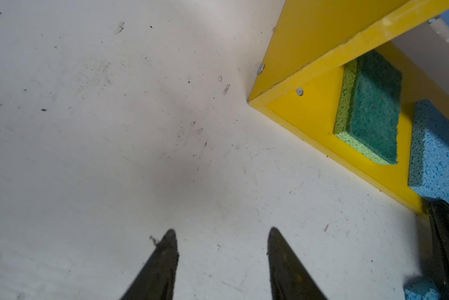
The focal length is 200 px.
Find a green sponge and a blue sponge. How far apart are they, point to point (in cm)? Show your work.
Green sponge: at (369, 107), depth ~ 21.3 cm
Blue sponge: at (433, 165), depth ~ 24.6 cm
Difference across the image ~ 12.0 cm
Depth difference = 24.6 - 21.3 = 3.3 cm
Straight-line distance = sqrt(difference across the image**2 + depth difference**2) = sqrt(12.0**2 + 3.3**2) = 12.4 cm
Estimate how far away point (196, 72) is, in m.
0.181
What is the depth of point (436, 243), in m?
0.221
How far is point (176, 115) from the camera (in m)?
0.166
